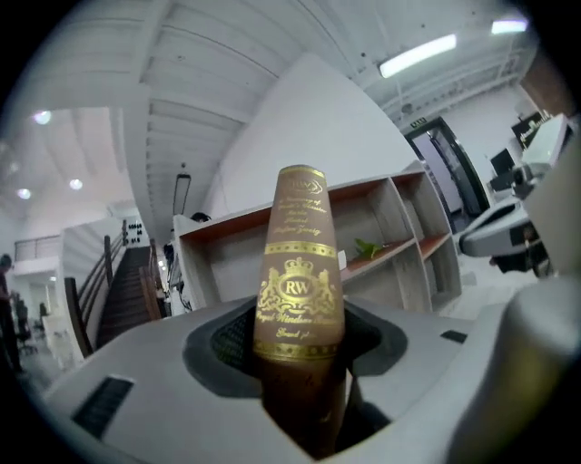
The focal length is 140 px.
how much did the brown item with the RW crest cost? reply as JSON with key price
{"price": "can't tell from the photo"}
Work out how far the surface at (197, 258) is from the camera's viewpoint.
Around 323 millimeters.
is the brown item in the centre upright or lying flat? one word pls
Upright
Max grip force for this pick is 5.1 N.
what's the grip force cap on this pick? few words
5.1 N max
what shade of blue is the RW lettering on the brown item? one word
Gold
